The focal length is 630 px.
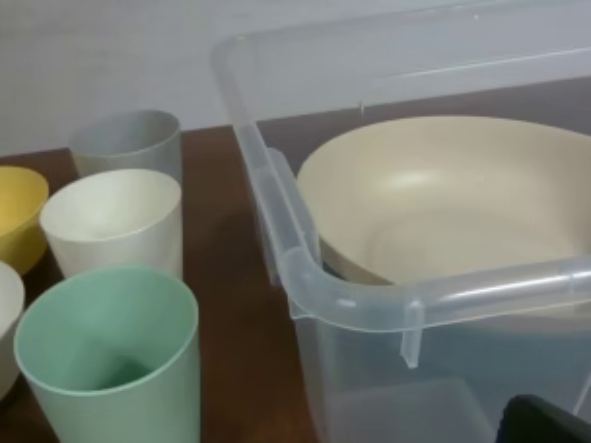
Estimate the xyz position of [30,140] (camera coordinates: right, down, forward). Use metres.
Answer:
(-0.257, -0.078, 0.581)

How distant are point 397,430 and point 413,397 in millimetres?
17

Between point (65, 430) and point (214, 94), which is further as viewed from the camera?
point (214, 94)

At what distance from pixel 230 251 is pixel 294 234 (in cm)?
23.3

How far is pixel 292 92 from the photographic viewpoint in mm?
410

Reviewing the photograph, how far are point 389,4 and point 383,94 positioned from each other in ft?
0.638

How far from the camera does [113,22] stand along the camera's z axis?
0.542 meters

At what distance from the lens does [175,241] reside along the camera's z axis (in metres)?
0.329

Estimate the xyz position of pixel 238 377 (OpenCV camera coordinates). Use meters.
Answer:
(-0.030, 0.080, 0.326)

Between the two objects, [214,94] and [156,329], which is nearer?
[156,329]

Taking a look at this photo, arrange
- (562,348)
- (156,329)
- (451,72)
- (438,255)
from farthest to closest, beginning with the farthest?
(451,72) → (438,255) → (156,329) → (562,348)

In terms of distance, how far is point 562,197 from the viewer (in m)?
0.399

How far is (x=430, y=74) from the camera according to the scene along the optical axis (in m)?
0.428

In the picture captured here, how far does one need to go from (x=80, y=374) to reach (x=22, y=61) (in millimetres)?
371

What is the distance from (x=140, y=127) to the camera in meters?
0.424

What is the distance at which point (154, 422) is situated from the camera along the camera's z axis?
9.21 inches

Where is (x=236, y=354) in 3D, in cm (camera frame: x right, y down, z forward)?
(-3.3, 7.1, 34.0)

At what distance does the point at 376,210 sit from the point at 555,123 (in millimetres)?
159

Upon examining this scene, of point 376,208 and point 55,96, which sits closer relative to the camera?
point 376,208

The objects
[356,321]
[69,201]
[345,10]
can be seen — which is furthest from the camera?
[345,10]

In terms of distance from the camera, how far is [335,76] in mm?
413

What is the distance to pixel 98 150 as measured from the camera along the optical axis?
411 millimetres

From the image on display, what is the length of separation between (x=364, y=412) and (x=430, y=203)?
0.228 m
